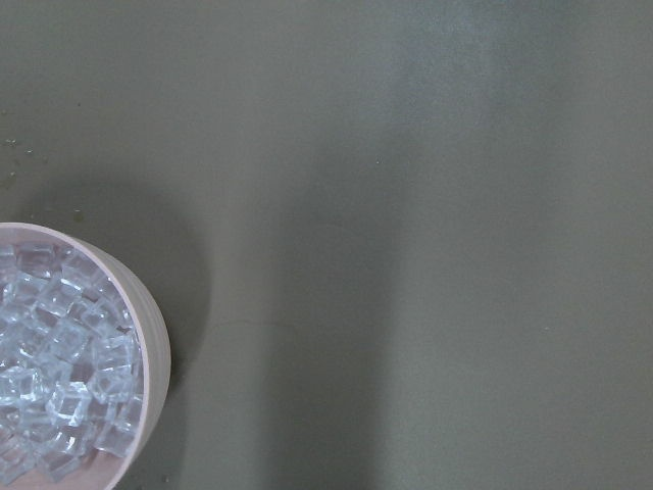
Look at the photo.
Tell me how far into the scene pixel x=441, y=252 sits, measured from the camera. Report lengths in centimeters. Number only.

35.6

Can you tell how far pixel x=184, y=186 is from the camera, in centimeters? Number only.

39.0

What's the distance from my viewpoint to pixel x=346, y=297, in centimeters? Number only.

36.5

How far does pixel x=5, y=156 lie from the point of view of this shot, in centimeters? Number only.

41.7

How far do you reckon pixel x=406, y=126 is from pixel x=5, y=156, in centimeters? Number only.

35.1

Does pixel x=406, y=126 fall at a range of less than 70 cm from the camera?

Yes

